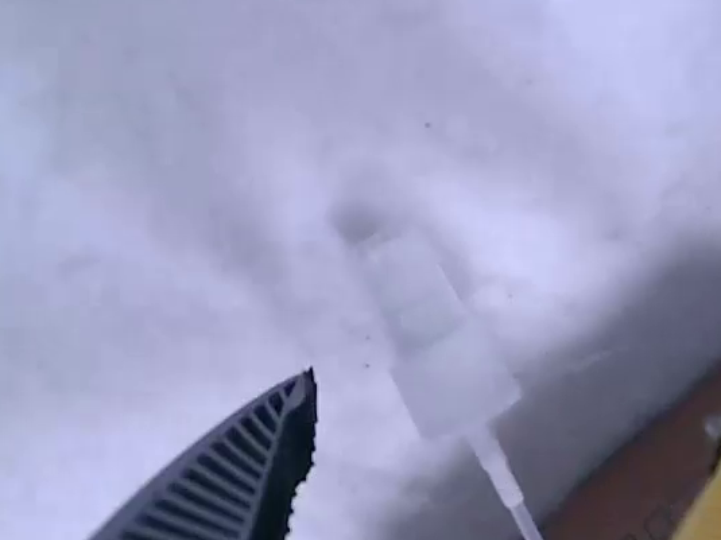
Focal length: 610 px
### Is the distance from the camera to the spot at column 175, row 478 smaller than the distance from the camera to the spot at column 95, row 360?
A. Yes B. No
A

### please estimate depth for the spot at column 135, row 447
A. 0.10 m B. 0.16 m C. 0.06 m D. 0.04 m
B

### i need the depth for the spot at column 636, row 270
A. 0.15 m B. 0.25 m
A

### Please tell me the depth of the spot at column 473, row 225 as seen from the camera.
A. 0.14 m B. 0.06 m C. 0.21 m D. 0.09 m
A

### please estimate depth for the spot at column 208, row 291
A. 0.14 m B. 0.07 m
A

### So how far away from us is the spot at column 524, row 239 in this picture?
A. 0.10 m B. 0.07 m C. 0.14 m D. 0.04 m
C

